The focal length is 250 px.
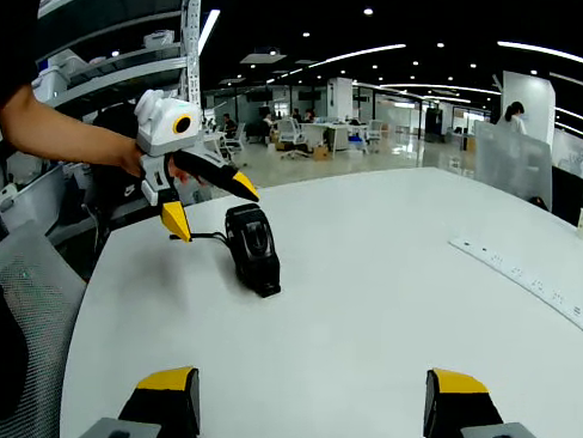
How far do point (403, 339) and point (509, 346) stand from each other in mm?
124

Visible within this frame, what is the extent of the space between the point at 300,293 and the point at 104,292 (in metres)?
0.292

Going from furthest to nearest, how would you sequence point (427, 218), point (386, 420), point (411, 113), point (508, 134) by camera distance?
1. point (411, 113)
2. point (508, 134)
3. point (427, 218)
4. point (386, 420)

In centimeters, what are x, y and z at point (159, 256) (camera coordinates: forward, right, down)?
(37.5, -22.0, 5.6)

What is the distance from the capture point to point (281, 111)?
5.205 meters

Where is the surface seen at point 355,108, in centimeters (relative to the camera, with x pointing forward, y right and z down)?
(505.0, 133.7, -245.4)

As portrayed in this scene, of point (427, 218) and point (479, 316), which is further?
point (427, 218)

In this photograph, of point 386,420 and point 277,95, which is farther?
point 277,95

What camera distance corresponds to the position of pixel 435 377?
67 millimetres

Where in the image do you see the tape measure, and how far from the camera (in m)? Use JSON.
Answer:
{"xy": [252, 247], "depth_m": 0.278}

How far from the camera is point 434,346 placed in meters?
0.186

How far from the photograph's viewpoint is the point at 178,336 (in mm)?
220

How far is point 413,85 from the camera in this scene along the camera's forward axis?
15.064 feet

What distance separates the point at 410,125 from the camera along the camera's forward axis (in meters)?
4.760

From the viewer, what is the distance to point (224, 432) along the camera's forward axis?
13.0 centimetres

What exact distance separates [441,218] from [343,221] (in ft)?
0.684

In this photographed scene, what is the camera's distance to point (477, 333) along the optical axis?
0.187 metres

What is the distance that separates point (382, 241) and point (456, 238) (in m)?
0.141
